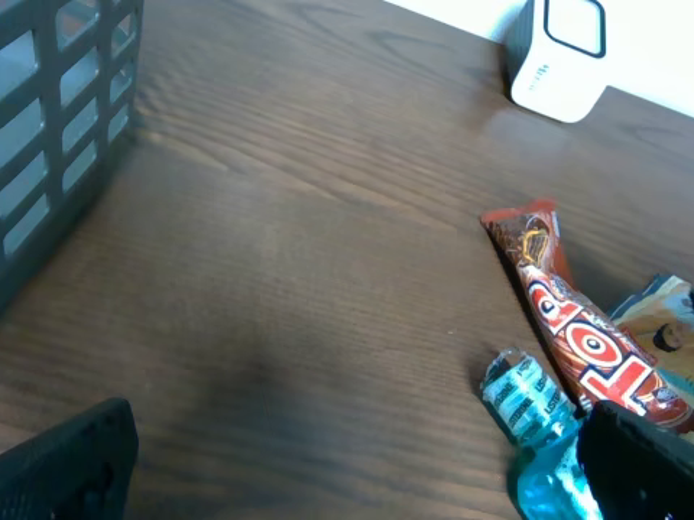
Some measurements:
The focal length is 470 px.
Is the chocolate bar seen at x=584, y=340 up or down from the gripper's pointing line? Down
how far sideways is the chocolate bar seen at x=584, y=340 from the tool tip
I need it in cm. Right: 12.9 centimetres
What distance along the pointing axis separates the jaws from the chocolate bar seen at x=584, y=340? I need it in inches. 5.8 inches
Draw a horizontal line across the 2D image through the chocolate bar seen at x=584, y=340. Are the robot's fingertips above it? No
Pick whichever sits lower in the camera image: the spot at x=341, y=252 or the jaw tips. The jaw tips
